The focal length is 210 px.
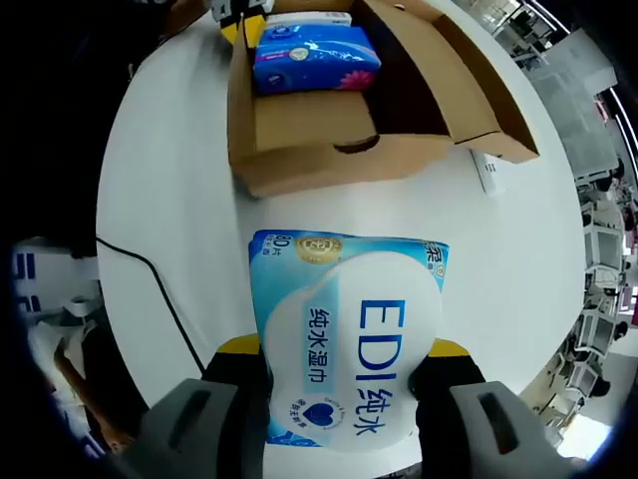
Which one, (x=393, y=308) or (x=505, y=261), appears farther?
(x=505, y=261)

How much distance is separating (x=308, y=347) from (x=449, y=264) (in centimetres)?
20.3

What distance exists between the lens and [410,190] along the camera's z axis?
0.212 meters

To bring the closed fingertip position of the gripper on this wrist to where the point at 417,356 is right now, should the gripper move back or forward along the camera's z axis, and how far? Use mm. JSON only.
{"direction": "back", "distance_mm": 55}

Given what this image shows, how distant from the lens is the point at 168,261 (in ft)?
0.581

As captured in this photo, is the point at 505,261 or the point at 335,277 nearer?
the point at 335,277

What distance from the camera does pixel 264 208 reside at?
0.192 metres

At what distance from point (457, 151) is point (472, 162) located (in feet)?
0.094

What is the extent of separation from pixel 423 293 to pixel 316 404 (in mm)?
63

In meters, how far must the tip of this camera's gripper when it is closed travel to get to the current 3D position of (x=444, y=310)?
0.147

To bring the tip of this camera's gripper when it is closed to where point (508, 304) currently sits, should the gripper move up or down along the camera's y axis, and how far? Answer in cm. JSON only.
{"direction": "down", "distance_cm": 3.6}

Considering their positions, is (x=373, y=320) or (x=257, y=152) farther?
(x=257, y=152)

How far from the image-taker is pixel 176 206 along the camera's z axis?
18.0 cm

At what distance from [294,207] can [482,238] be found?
23.6 cm

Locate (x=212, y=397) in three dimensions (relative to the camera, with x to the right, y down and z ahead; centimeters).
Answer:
(-4.0, 5.1, 4.8)

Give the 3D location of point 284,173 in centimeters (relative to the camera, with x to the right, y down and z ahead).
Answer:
(-3.4, -5.2, 14.1)

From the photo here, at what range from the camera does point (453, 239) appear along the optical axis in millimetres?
217

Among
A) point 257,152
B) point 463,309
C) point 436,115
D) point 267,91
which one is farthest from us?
point 463,309

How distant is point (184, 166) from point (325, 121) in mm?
167

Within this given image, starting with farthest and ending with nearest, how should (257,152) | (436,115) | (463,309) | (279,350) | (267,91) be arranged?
(463,309) > (267,91) > (436,115) > (257,152) > (279,350)

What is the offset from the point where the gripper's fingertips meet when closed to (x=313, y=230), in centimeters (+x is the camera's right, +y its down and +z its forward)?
(-3.0, -7.0, 7.0)

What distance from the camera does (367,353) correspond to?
0.234 ft

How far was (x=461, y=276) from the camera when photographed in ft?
0.711

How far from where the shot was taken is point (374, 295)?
0.073m

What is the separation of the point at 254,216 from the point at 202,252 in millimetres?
67

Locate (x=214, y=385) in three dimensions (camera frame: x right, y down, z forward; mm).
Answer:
(-43, 51, 54)

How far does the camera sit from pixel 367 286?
73 millimetres
